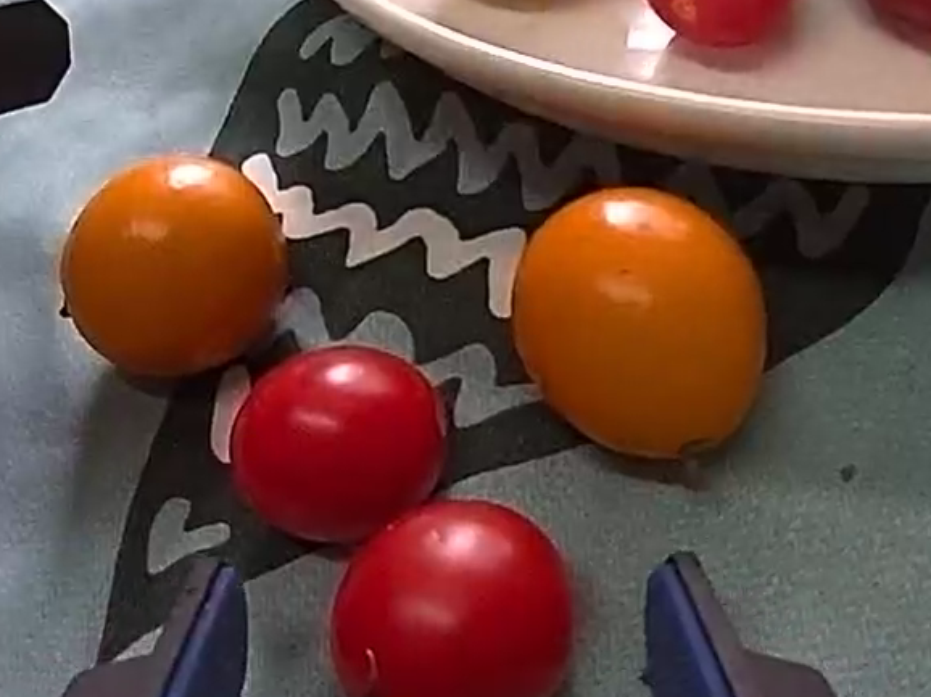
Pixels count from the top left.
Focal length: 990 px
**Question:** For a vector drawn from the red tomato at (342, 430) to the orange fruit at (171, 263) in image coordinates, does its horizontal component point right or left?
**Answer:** left

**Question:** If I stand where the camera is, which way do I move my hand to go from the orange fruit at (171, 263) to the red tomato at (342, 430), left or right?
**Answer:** right

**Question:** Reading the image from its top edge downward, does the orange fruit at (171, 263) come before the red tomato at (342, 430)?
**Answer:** yes

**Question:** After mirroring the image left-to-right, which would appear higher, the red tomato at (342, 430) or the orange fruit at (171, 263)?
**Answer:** the orange fruit

